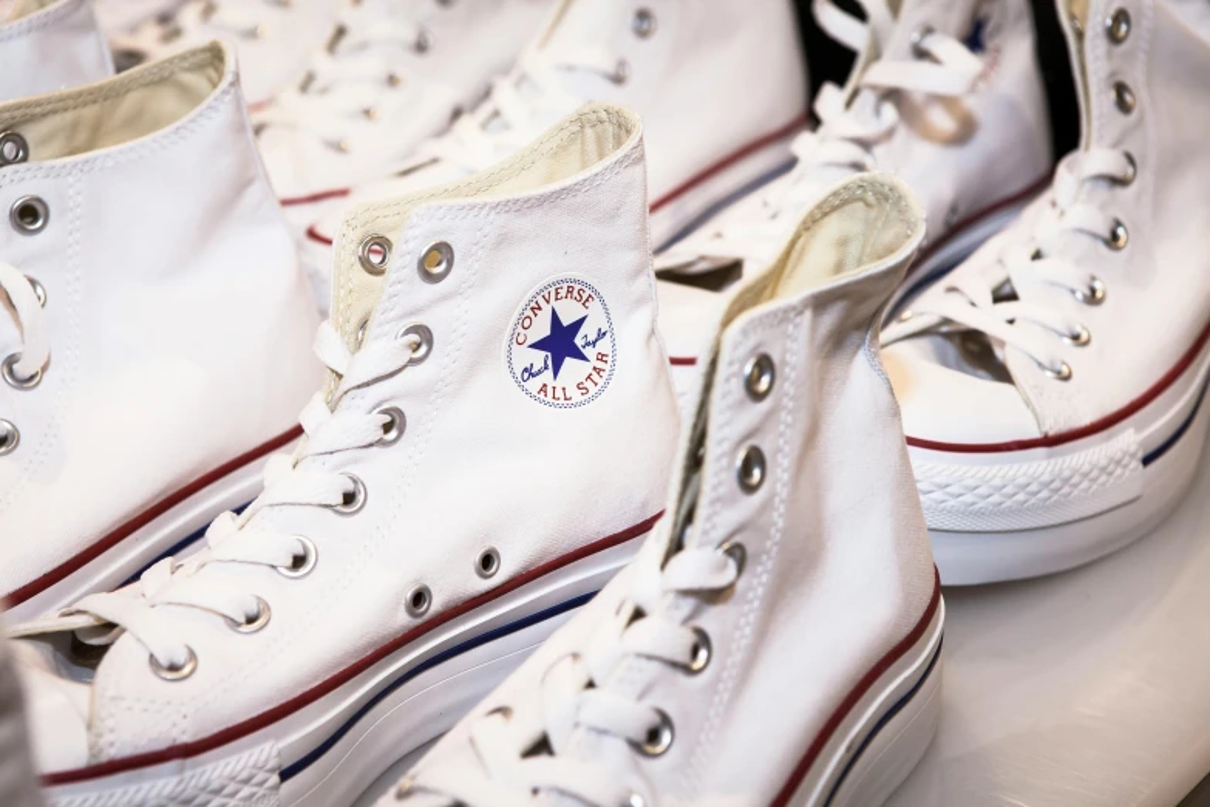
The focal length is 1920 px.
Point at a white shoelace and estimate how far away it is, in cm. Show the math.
Position in the image: (243, 527)
Edge pixels: (110, 642), (416, 342)
Size in pixels = sqrt((416 - 110)^2 + (642 - 342)^2) = 429 px
Actual size: about 13.2 cm
Depth = focal length * actual size / size in pixels = 1920 * 13.2 / 429 = 59.1 cm
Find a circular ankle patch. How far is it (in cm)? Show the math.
Position in the image: (561, 343)
Edge pixels: (557, 405), (567, 277)
Size in pixels = sqrt((567 - 557)^2 + (405 - 277)^2) = 128 px
Actual size: about 4.1 cm
Depth = focal length * actual size / size in pixels = 1920 * 4.1 / 128 = 61.5 cm
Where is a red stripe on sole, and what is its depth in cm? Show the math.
Position in the image: (343, 674)
Edge pixels: (47, 786), (659, 517)
Size in pixels = sqrt((659 - 47)^2 + (786 - 517)^2) = 669 px
Actual size: about 19.9 cm
Depth = focal length * actual size / size in pixels = 1920 * 19.9 / 669 = 57.1 cm
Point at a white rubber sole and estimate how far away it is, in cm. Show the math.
Position in the image: (147, 543)
Edge pixels: (11, 623), (286, 447)
Size in pixels = sqrt((286 - 11)^2 + (623 - 447)^2) = 326 px
Actual size: about 11.6 cm
Depth = focal length * actual size / size in pixels = 1920 * 11.6 / 326 = 68.3 cm
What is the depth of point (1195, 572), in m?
0.683
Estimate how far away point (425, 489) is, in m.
0.604
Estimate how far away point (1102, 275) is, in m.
0.704
